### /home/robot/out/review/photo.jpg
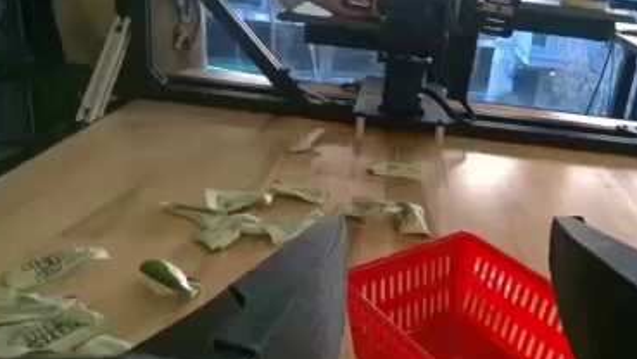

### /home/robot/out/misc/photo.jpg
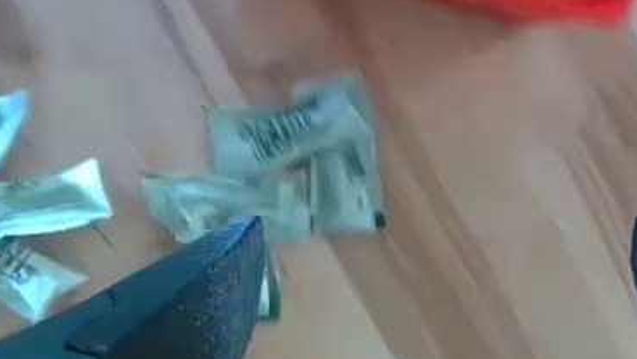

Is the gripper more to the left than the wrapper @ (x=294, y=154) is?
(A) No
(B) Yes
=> (A) No
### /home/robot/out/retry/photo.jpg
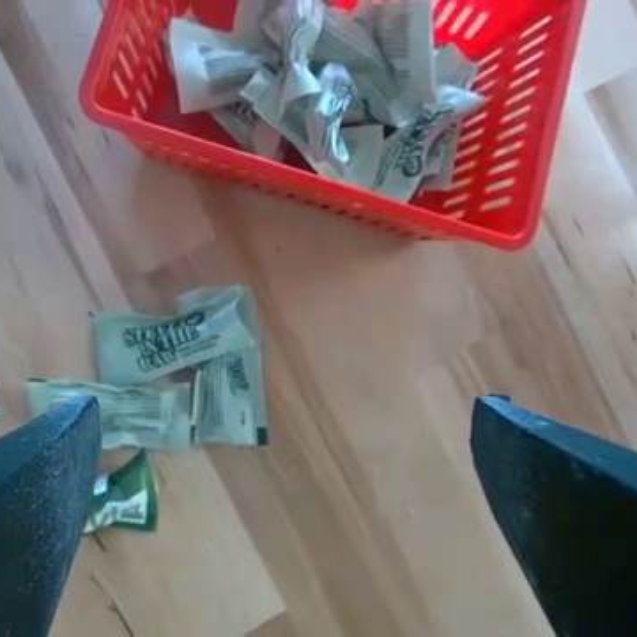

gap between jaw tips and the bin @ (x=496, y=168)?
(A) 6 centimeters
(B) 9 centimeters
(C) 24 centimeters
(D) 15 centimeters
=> (D) 15 centimeters
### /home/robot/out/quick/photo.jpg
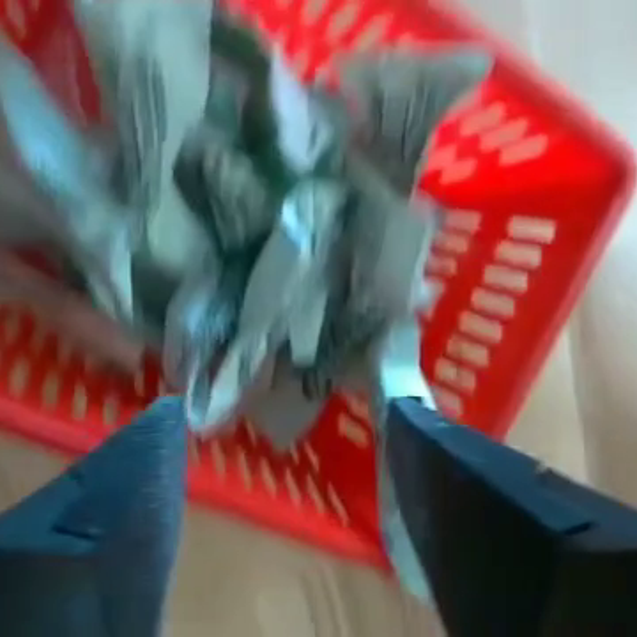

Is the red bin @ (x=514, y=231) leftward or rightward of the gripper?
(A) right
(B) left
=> (A) right
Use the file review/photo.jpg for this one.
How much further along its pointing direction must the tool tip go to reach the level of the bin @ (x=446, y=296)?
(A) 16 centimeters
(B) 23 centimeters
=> (B) 23 centimeters
